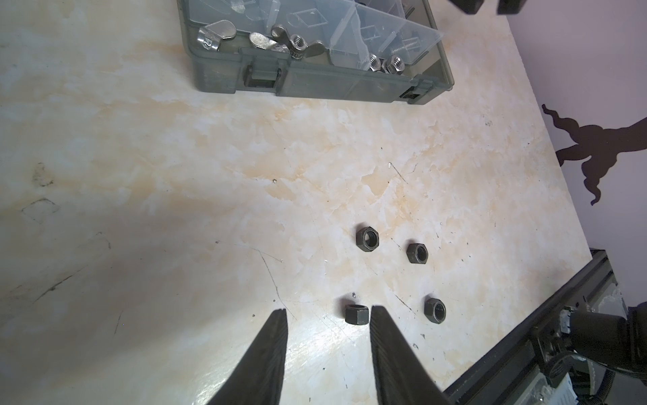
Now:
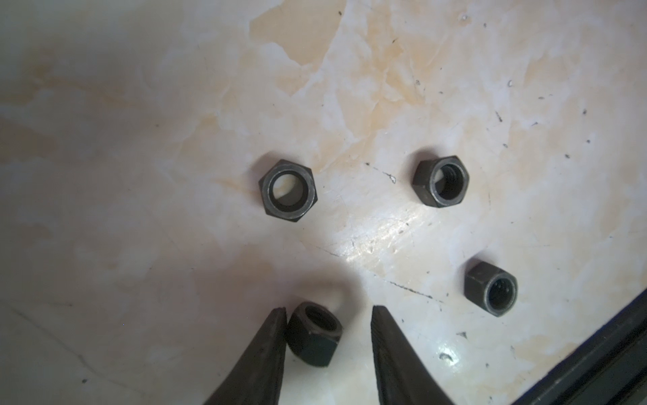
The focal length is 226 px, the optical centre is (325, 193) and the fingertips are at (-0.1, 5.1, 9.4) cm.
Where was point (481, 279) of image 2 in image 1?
[432, 302]
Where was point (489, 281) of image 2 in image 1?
[435, 303]
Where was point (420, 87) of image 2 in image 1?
[411, 215]
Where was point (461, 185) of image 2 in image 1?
[425, 256]
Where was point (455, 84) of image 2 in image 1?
[422, 218]
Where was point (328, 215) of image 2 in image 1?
[376, 255]
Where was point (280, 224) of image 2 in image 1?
[360, 252]
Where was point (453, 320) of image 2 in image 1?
[419, 325]
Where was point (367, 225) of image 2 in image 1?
[389, 265]
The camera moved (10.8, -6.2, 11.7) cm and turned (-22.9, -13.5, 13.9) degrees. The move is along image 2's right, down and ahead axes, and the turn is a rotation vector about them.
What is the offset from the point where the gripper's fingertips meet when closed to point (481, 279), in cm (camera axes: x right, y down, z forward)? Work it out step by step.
In image 1: (432, 302)
Lens distortion: small, but non-square pixels can throw off triangulation
Depth ≈ 11.0 cm
Right of the camera ≈ 7.6 cm
Down from the camera ≈ 3.9 cm
From the fingertips = (right, down, depth) - fingertips = (7.6, 3.9, 11.0) - (-0.1, 5.1, 9.4) = (7.7, -1.2, 1.6) cm
Between the fingers? no
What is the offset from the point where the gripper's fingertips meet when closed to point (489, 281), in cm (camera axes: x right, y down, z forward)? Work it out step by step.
In image 1: (435, 303)
Lens distortion: small
With the camera's turn undone = (435, 303) rotated by (22.9, 13.5, -13.9) degrees = (512, 177)
Disparity in y = 177 - 281 = -104 px
Pixels from centre = 177 - 193 = -16 px
Depth = (focal length × move down - pixels from centre × move ahead) / disparity = (226 × (-6.2) - (-16) × 11.7) / (-104) = (-1401.2 - (-187.2)) / (-104) = -1214 / (-104) = 11.7 cm
Right of the camera ≈ 8.5 cm
Down from the camera ≈ 4.2 cm
From the fingertips = (right, down, depth) - fingertips = (8.5, 4.2, 11.7) - (-0.1, 5.1, 9.4) = (8.6, -0.9, 2.3) cm
Between the fingers? no
